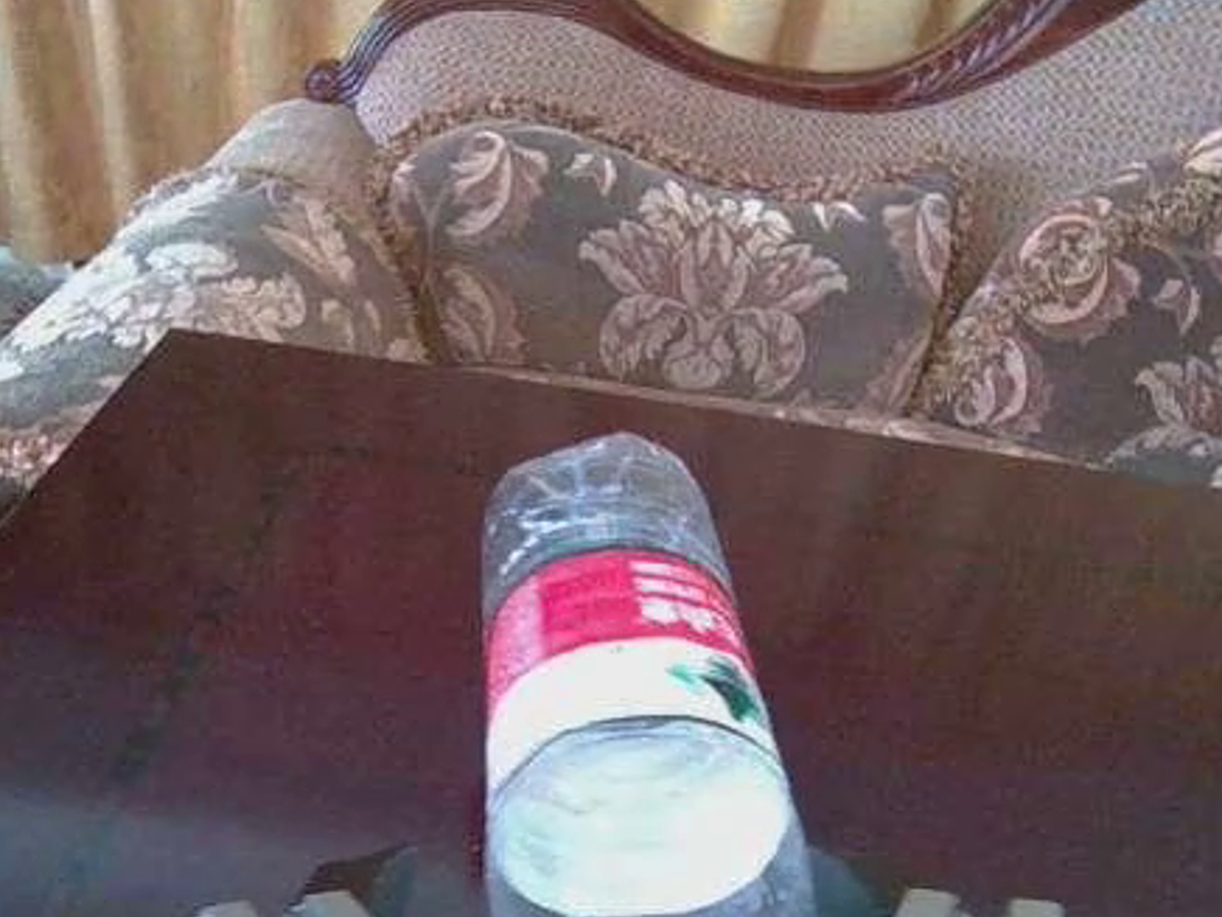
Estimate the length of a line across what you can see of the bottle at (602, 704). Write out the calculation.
True size ≈ 5.7 cm
Edges: (490, 705), (761, 703)
Size in pixels = √((761 − 490)² + (705 − 703)²) = 271 px
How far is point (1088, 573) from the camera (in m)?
0.379
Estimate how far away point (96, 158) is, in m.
2.051
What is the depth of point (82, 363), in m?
0.825
